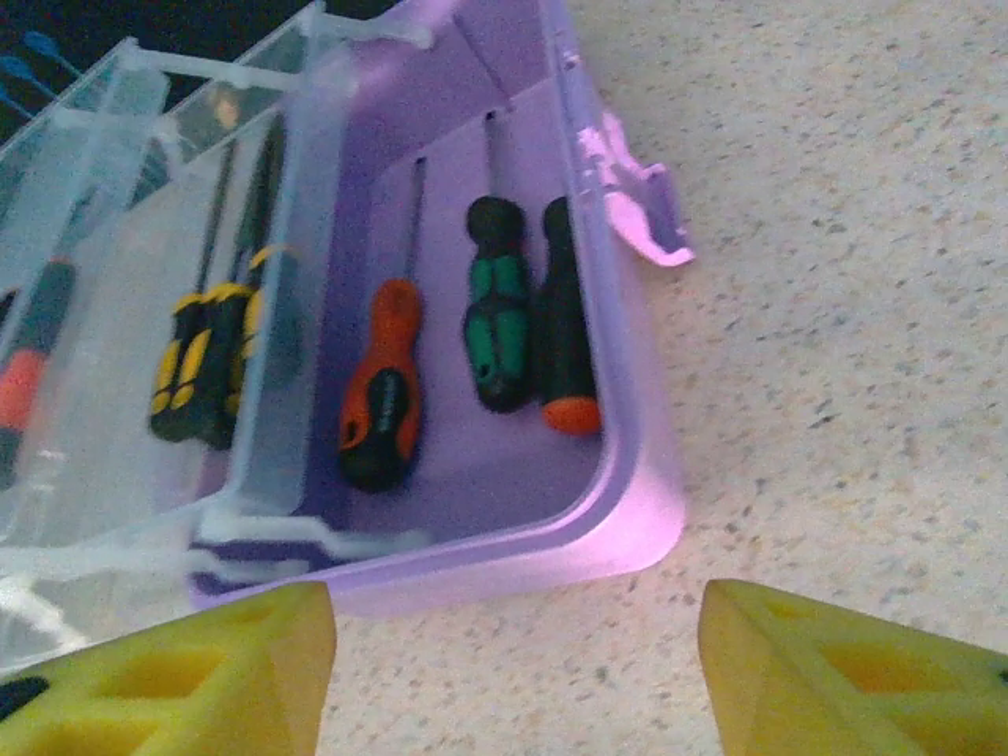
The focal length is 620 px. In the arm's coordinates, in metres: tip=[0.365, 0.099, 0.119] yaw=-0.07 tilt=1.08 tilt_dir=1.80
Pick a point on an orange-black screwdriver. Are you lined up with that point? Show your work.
Orange-black screwdriver: at (385, 403)
Where the gripper would land if it went straight down: (703, 677)
Offset right in the image ≈ -0.100 m
Offset up in the image ≈ 0.102 m
Image right, in the arm's axes = (cos(yaw), sin(yaw)) = (cos(-0.07), sin(-0.07)) = (0.998, -0.070)
Image up, in the arm's axes = (-sin(yaw), cos(yaw)) = (0.070, 0.998)
Move = offset right × image right + offset up × image up = -0.100 × (0.998, -0.070) + 0.102 × (0.070, 0.998) = (-0.093, 0.109) m
Goal = tip + move = (0.365, 0.099) + (-0.093, 0.109) = (0.272, 0.208) m
Distance to move = √((-0.093)² + 0.109²) = 0.143 m
Lined up (within 0.02 m)? 0.143 ≥ 0.02, so no
